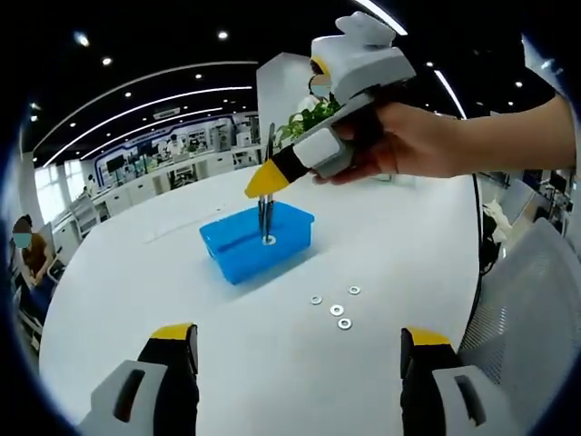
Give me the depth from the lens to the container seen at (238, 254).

I'd estimate 9.5 in.

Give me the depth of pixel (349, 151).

I'd estimate 5.3 in.

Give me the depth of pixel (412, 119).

I'd estimate 4.0 in.

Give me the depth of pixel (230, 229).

I'd estimate 13.2 in.

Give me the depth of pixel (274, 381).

I'd estimate 5.6 in.

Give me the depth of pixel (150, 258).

I'd estimate 12.5 in.

